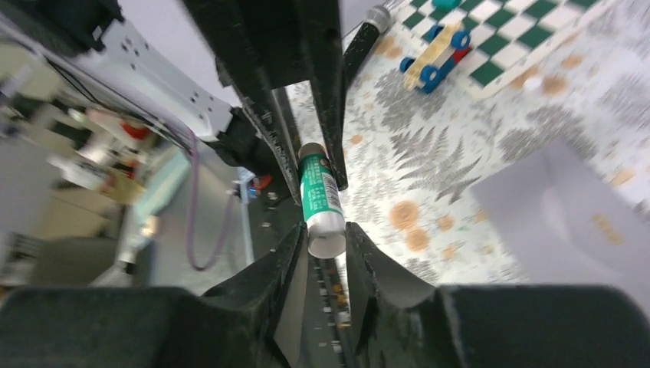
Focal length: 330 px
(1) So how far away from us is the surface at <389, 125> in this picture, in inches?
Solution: It's roughly 21 inches from the lens.
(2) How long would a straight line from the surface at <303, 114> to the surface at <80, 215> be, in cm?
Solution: Around 250 centimetres.
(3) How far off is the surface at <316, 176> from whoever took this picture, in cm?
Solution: Close to 17 centimetres.
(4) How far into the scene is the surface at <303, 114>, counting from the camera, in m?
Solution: 0.68 metres from the camera.
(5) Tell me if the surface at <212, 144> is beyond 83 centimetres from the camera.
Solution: no
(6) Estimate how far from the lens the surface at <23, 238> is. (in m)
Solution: It's about 1.87 metres away.
